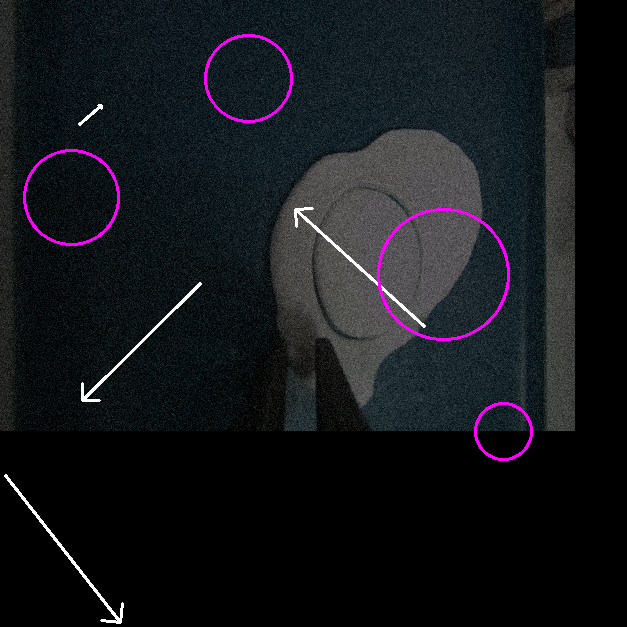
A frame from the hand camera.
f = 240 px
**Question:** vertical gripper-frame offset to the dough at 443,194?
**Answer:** Up: 3.5 centimeters

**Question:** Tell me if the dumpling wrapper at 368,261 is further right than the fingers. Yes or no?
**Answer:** Yes

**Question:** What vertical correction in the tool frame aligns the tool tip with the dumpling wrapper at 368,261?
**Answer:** Up: 1.7 centimeters

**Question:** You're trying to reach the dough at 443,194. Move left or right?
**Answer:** Right

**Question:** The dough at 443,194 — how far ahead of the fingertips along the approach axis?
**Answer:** 6.1 centimeters

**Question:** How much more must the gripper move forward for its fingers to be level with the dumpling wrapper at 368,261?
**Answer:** 2.8 centimeters

